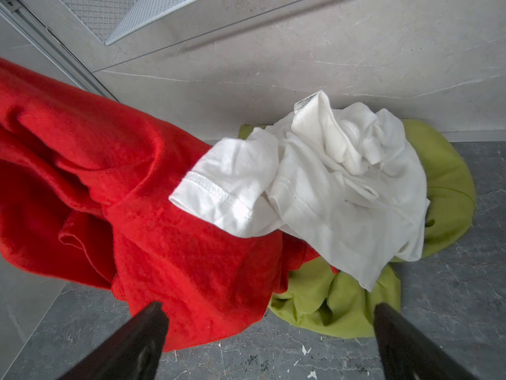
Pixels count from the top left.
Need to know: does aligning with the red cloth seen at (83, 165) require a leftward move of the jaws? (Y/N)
Y

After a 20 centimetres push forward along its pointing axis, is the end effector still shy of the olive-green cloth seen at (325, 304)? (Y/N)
N

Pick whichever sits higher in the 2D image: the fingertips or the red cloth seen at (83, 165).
The red cloth seen at (83, 165)

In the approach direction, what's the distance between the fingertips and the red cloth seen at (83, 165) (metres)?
About 0.057 metres

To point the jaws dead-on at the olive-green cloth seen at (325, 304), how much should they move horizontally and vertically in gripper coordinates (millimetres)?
Right by 71 millimetres, then down by 148 millimetres

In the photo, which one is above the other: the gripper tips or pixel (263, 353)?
The gripper tips

